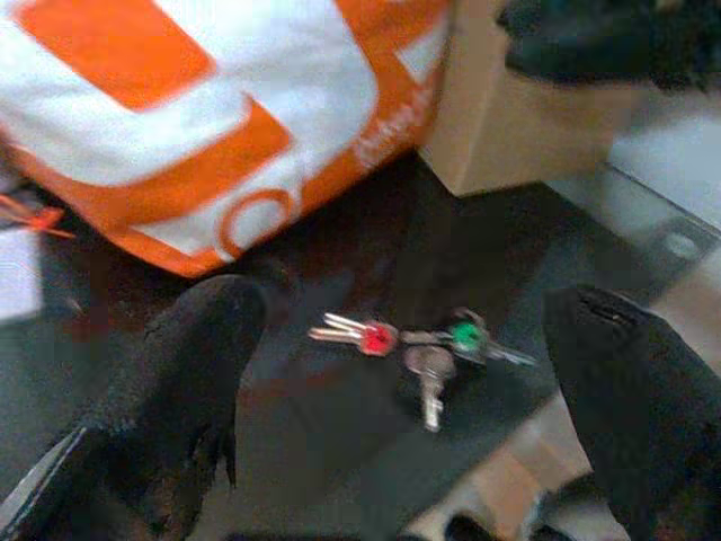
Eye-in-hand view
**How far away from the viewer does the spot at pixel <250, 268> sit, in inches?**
12.7 in

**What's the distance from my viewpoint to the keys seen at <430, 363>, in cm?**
28.5 cm

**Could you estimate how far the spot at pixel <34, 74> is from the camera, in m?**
0.204 m

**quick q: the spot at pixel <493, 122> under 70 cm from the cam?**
Yes

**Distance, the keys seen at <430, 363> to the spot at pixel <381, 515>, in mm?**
91 mm

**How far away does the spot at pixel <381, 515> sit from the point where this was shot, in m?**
0.238 m

